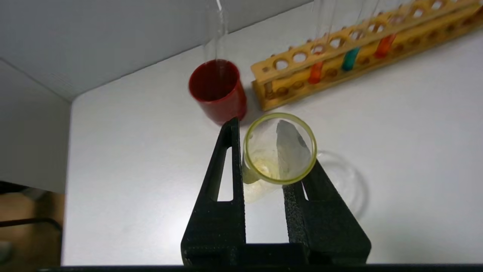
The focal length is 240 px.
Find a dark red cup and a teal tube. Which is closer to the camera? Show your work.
Dark red cup: at (215, 86), depth ≈ 42.4 cm
Teal tube: at (351, 55), depth ≈ 37.4 cm
Comparison: 37.4 < 42.4
Closer: teal tube
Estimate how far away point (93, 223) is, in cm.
41.0
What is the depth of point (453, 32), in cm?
40.1
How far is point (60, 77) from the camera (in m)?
0.516
